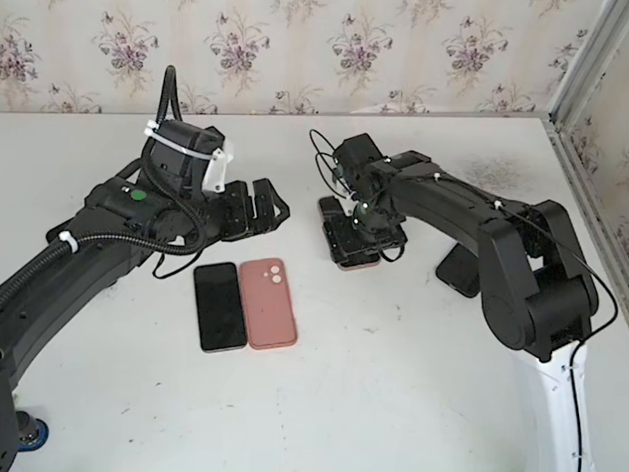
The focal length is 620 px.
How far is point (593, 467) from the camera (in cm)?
64.6
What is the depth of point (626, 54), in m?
1.108
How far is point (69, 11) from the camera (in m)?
1.138
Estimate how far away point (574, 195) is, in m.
1.143
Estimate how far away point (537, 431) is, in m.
0.638
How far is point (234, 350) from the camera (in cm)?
92.3
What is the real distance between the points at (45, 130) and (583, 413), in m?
1.032
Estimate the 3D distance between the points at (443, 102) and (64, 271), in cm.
97.1
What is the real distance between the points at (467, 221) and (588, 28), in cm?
72.5
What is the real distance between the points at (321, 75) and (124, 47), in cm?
38.7
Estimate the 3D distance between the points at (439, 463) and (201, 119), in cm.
75.3
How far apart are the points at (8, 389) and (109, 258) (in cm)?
14.4
